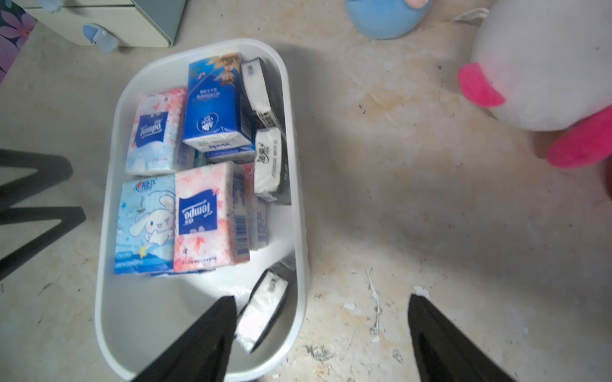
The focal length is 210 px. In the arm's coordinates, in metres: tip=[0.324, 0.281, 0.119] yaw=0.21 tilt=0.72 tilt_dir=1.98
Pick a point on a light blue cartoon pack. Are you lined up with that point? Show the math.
Light blue cartoon pack: pixel (145, 222)
Spot straight below the gripper: (333, 275)
Gap right in the image ≈ -0.144 m
Gap up in the image ≈ 0.041 m
Image right, in the arm's axes = (cos(yaw), sin(yaw)) = (cos(0.21), sin(0.21)) = (0.978, 0.208)
Image up, in the arm's axes = (-sin(yaw), cos(yaw)) = (-0.208, 0.978)
Move = gap right * image right + gap up * image up = -0.144 * (0.978, 0.208) + 0.041 * (-0.208, 0.978) = (-0.149, 0.010) m
Goal = tip + move = (0.324, 0.281) + (-0.149, 0.010) = (0.175, 0.291) m
Distance to move = sqrt((-0.149)^2 + 0.010^2) = 0.149 m
Lined up (within 0.02 m)? 0.149 >= 0.02, so no
